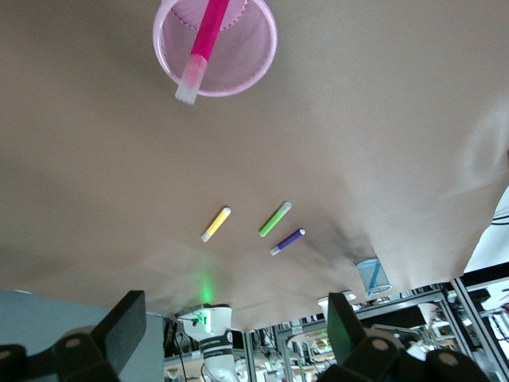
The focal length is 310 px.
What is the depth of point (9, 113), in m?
0.344
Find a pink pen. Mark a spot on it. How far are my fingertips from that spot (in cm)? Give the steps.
Where the fingertips would meet: at (237, 311), depth ~ 16.4 cm
Pink pen: at (202, 49), depth ~ 23.6 cm
Forward = object depth - fingertip depth = 23.6 - 16.4 = 7.2 cm
Right of the fingertips ~ -3.1 cm
Down from the fingertips ~ -17.3 cm
Distance = sqrt(forward**2 + right**2 + down**2) = sqrt(7.2**2 + (-3.1)**2 + (-17.3)**2) = 19.0 cm
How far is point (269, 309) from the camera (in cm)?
142.4
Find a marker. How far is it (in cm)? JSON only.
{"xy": [287, 204], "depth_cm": 62.2}
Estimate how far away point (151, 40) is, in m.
0.305
